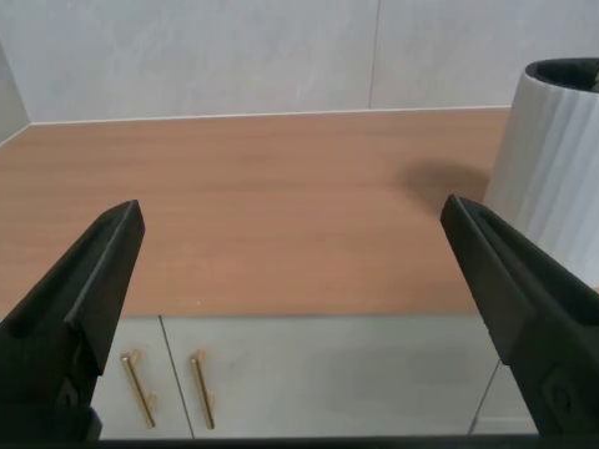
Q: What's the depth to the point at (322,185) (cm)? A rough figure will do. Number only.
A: 62
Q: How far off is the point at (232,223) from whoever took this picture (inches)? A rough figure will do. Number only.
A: 21
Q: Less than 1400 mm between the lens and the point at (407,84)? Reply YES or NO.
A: YES
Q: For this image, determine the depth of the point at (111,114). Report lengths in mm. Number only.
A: 879
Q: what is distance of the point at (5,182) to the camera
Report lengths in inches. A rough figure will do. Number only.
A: 25
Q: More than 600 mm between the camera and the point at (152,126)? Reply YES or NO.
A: YES
